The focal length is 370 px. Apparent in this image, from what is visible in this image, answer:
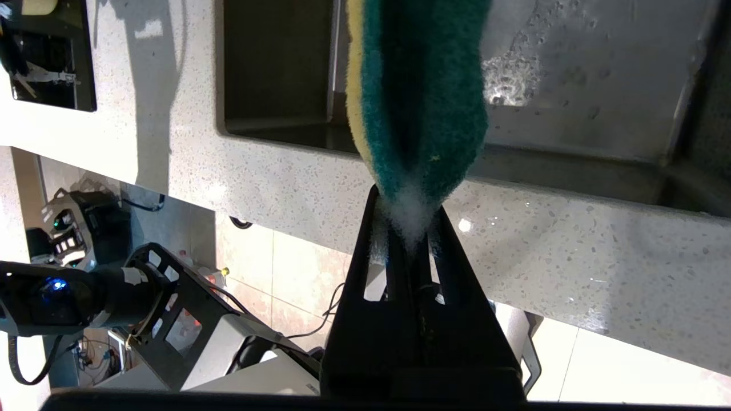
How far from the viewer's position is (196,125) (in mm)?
463

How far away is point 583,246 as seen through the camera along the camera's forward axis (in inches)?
10.71

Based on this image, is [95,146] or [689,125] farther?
[95,146]

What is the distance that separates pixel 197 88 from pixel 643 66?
1.632ft

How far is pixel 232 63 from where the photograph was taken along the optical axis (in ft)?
1.435

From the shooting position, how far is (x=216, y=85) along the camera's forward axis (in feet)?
1.416

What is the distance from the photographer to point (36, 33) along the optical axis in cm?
63.7

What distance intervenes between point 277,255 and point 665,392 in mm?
1404

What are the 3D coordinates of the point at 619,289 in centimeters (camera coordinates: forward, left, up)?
(26.5, -18.1, -6.1)

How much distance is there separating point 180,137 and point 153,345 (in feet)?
1.060

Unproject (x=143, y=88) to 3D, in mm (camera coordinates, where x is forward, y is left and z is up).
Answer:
(510, 313, 164)

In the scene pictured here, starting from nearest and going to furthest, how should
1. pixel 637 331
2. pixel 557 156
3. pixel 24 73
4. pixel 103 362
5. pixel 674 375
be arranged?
1. pixel 637 331
2. pixel 557 156
3. pixel 24 73
4. pixel 674 375
5. pixel 103 362

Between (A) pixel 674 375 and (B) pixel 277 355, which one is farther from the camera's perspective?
(A) pixel 674 375

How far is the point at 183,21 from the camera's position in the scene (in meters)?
0.451

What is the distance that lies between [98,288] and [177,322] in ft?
0.380

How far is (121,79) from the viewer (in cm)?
53.3

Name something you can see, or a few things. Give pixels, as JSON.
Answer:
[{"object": "sponge", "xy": [420, 97]}]

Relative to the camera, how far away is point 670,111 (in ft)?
1.219
